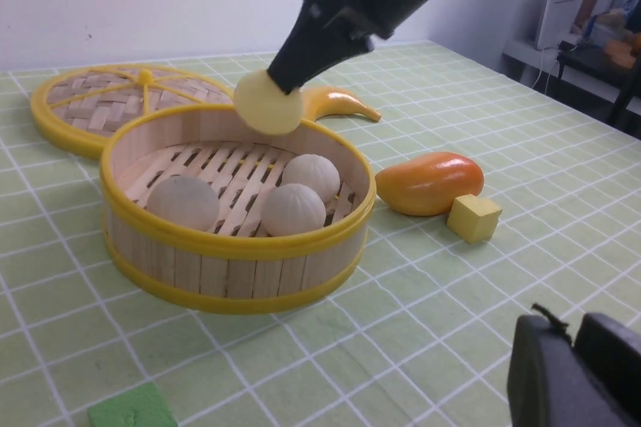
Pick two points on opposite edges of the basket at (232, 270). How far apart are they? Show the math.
Real size ≈ 20.0 cm
Edge pixels: (102, 185), (365, 237)
Size in pixels = √((365 − 102)² + (237 − 185)²) = 268 px
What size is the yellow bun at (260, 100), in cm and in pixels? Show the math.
Real size ≈ 5.6 cm
Edge pixels: (236, 86), (299, 123)
Size in pixels = √((299 − 236)² + (123 − 86)²) = 73 px
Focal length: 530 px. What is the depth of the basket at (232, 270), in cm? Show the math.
Depth = focal length × real size ÷ size in pixels = 530 × 20.0 ÷ 268 = 39.6 cm
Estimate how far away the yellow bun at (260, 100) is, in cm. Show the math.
Depth = focal length × real size ÷ size in pixels = 530 × 5.6 ÷ 73 = 40.7 cm
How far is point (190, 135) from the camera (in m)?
0.523
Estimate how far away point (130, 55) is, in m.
0.742
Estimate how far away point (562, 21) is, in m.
1.303
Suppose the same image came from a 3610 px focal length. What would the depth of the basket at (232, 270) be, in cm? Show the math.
Depth = focal length × real size ÷ size in pixels = 3610 × 20.0 ÷ 268 = 269.4 cm
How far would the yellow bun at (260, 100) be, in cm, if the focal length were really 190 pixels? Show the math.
Depth = focal length × real size ÷ size in pixels = 190 × 5.6 ÷ 73 = 14.6 cm
